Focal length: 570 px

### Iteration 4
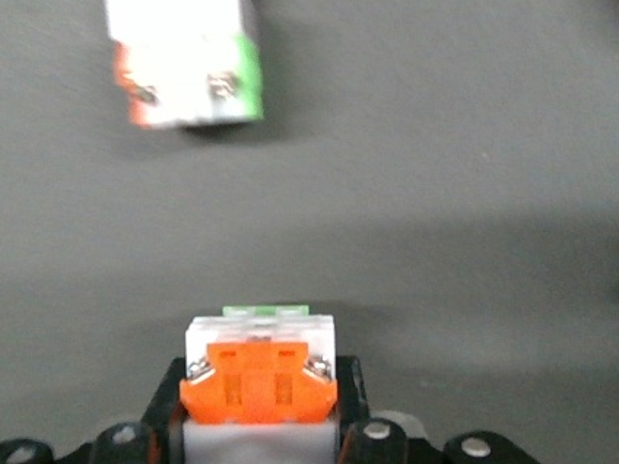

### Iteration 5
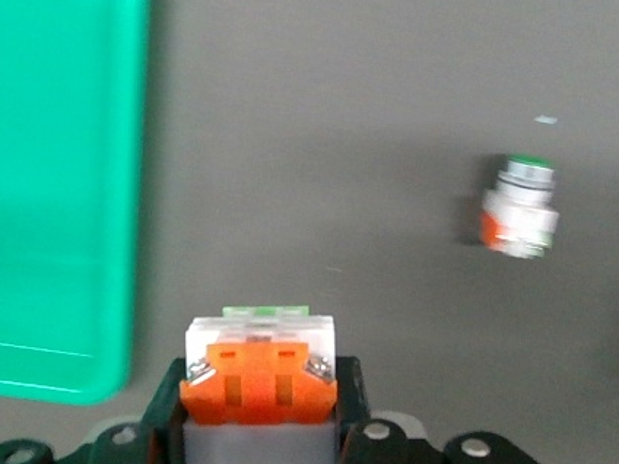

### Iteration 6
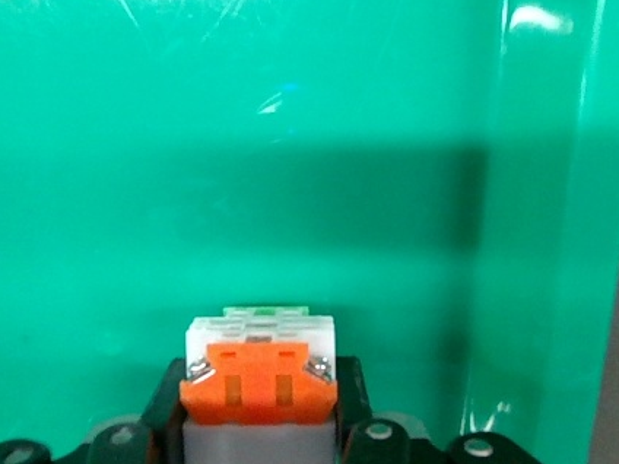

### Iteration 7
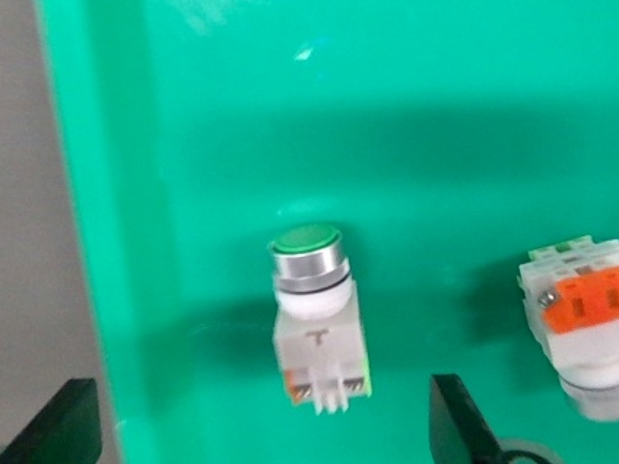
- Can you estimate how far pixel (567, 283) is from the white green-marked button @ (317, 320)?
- 0.087 m.
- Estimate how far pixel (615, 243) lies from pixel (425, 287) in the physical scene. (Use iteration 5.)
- 0.138 m.
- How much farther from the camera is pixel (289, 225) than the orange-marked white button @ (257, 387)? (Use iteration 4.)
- 0.038 m.
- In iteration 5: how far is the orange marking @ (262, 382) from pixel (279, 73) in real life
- 0.262 m.
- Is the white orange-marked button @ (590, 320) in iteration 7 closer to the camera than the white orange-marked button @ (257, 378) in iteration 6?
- No.
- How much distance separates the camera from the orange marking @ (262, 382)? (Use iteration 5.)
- 0.136 m.
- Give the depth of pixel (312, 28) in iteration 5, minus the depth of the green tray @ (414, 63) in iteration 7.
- 0.151 m.
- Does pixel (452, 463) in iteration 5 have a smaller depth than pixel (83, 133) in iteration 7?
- Yes.
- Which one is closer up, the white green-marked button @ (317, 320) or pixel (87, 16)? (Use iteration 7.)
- Pixel (87, 16).
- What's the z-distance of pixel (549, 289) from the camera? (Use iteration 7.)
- 0.201 m.
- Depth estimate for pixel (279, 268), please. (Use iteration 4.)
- 0.177 m.
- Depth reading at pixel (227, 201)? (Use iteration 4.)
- 0.174 m.
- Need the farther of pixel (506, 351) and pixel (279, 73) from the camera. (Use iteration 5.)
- Pixel (506, 351).
